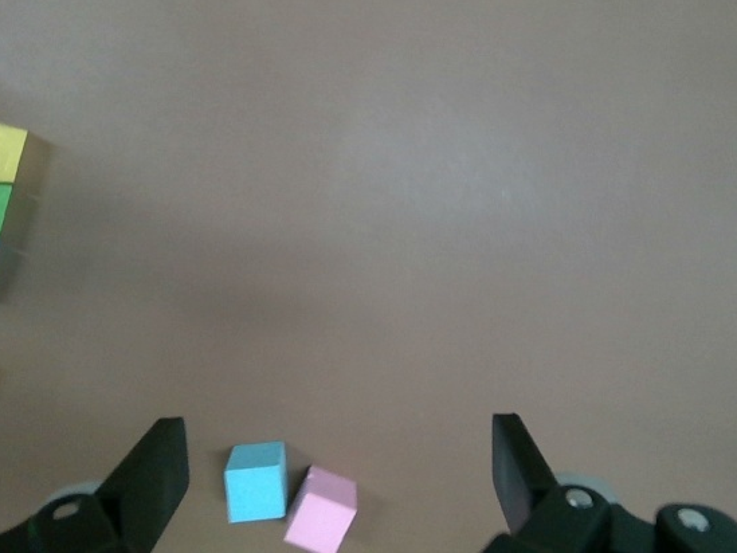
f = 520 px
- estimated width of the blue block at (257,473): 2.6 inches
- the blue block at (257,473) distance from viewpoint: 22.1 inches
- distance from camera to the purple cube at (322,512): 22.5 inches
- the purple cube at (322,512) distance from the blue block at (257,473): 3.4 inches
